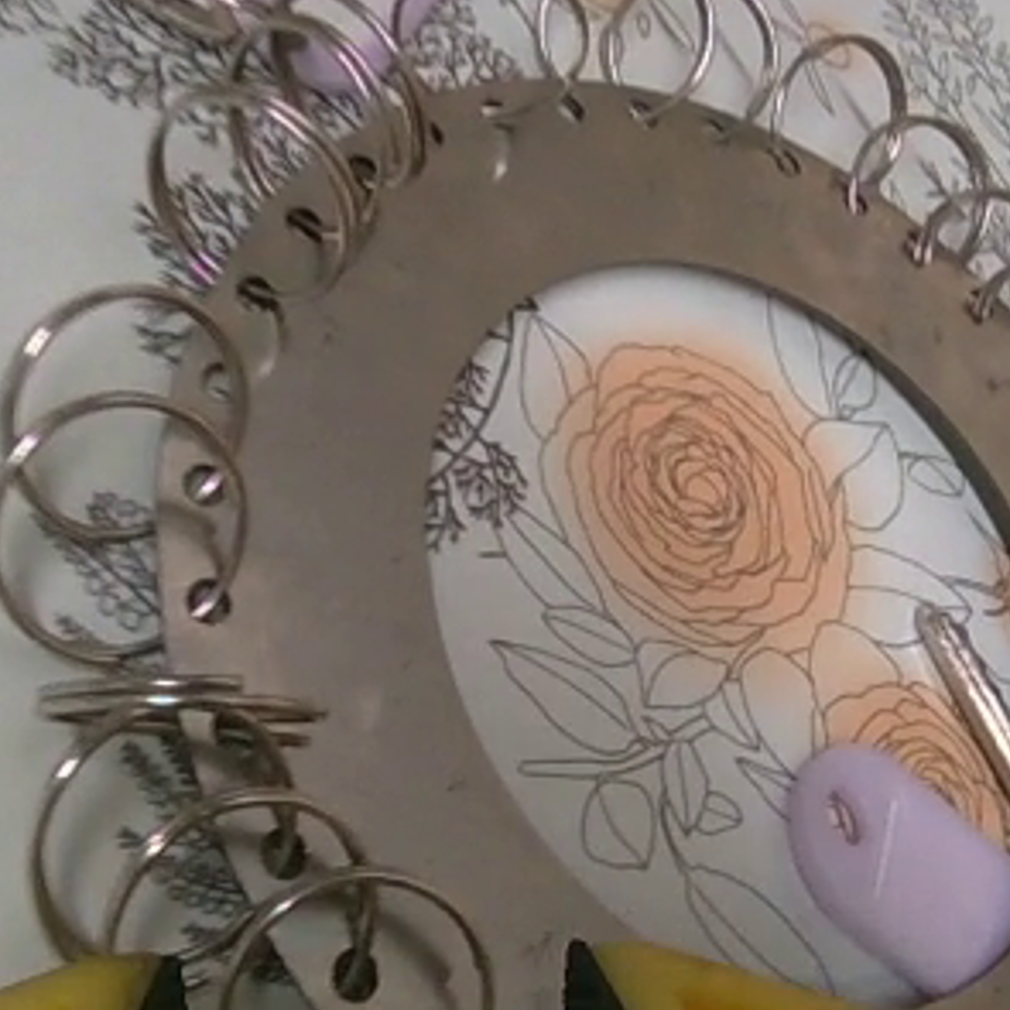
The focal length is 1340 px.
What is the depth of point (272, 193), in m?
0.142
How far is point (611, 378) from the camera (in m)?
0.155
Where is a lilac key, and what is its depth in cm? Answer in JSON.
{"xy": [895, 864], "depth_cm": 14.3}
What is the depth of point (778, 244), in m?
0.176
